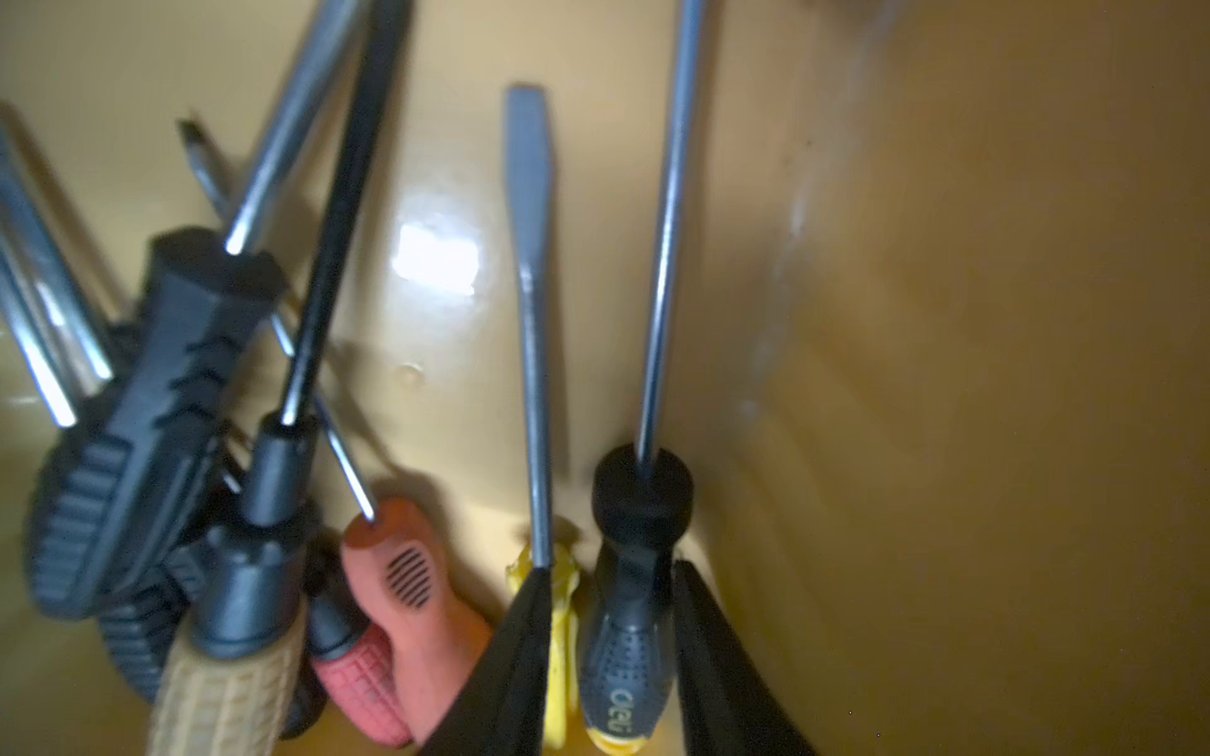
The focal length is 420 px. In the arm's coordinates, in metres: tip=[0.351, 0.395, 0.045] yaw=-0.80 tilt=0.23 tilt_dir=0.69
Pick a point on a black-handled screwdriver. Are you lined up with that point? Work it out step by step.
Black-handled screwdriver: at (638, 491)
Spot straight below the gripper: (603, 605)
Gap right in the image ≈ 0.007 m
Gap up in the image ≈ 0.026 m
Image right, in the arm's axes = (cos(yaw), sin(yaw)) = (cos(-0.80), sin(-0.80)) = (0.697, -0.717)
Image up, in the arm's axes = (-sin(yaw), cos(yaw)) = (0.717, 0.697)
Move = gap right · image right + gap up · image up = 0.007 · (0.697, -0.717) + 0.026 · (0.717, 0.697) = (0.024, 0.013) m
Goal = tip + move = (0.351, 0.395) + (0.024, 0.013) = (0.375, 0.408) m
Length of the move = √(0.024² + 0.013²) = 0.027 m
Lined up (within 0.02 m)? 0.027 ≥ 0.02, so no
